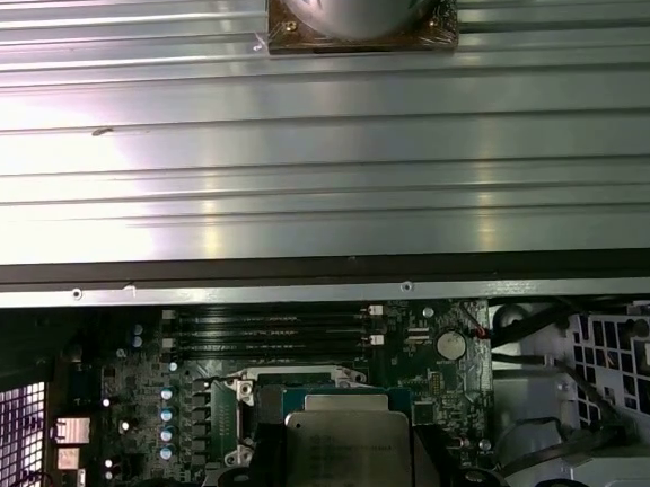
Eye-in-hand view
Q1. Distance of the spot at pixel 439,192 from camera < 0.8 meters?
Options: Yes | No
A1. Yes

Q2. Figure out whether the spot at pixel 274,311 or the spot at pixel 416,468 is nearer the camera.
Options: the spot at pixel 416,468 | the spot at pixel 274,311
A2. the spot at pixel 416,468

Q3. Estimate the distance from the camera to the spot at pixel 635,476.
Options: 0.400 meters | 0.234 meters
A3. 0.234 meters

